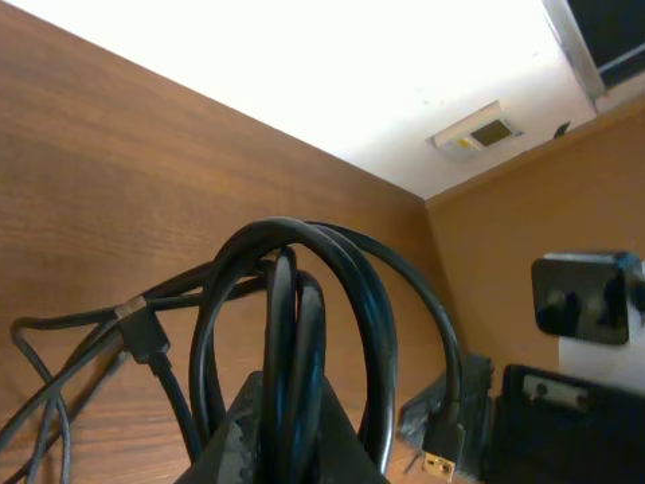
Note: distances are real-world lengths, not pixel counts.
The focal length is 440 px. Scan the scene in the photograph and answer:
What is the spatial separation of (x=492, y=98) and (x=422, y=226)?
0.32m

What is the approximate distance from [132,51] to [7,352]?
0.35 meters

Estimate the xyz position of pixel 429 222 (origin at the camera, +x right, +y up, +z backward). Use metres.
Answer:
(0.243, 0.045, -1.019)

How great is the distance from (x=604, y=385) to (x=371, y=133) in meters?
0.59

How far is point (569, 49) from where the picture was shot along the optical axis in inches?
27.05

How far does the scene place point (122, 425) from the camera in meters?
0.35

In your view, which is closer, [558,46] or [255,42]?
[255,42]

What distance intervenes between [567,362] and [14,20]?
1.754 ft

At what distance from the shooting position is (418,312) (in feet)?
2.67

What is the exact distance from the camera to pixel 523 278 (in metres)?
0.90

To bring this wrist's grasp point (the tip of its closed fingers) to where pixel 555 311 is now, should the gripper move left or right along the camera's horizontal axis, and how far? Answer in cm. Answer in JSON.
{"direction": "right", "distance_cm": 12.4}

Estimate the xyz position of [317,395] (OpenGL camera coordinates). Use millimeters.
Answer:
(-1, -28, -78)

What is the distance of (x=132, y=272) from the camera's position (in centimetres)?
40.5

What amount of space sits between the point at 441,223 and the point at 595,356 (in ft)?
2.73

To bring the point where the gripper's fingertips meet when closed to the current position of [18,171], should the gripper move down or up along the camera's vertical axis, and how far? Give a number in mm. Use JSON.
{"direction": "up", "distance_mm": 94}

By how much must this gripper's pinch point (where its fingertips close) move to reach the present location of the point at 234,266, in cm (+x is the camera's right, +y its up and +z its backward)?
(-1.8, 2.7, -2.6)

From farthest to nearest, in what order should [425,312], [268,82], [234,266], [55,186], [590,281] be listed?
[425,312] > [268,82] > [55,186] > [590,281] > [234,266]

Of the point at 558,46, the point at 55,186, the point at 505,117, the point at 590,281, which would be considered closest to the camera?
the point at 590,281

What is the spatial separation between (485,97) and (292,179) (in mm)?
344

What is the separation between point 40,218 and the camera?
1.169 ft

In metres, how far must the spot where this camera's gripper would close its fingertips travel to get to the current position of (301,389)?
0.02

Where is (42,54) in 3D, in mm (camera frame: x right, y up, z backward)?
(-278, 186, -413)

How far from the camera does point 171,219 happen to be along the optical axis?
46.1 cm

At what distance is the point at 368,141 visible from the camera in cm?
77.0

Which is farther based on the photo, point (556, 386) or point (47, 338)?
point (47, 338)

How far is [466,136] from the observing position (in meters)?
0.79
